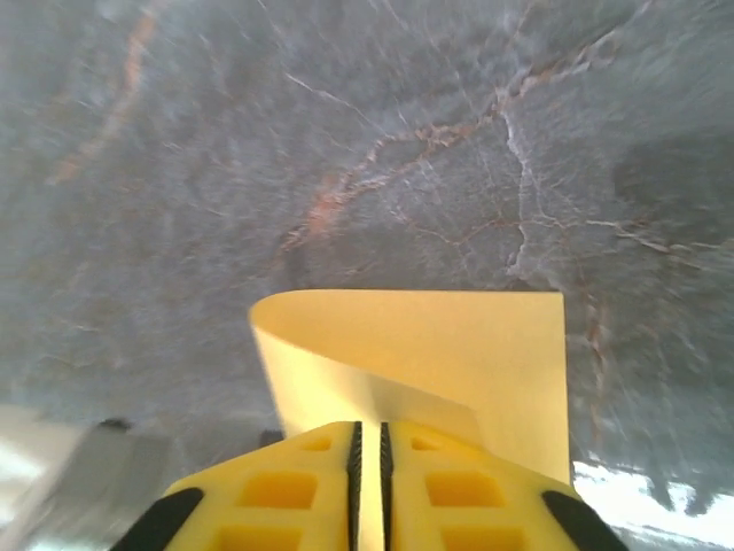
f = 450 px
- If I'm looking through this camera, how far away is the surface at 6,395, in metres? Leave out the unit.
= 0.324
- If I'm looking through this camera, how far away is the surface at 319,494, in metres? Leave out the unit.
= 0.063
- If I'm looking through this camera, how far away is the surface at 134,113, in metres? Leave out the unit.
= 0.187
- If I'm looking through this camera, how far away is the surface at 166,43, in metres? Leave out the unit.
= 0.169
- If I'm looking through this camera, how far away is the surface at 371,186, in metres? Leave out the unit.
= 0.131
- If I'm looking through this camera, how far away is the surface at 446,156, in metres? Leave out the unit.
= 0.117
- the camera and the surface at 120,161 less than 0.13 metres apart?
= no
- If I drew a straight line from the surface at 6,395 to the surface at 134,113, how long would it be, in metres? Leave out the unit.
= 0.267
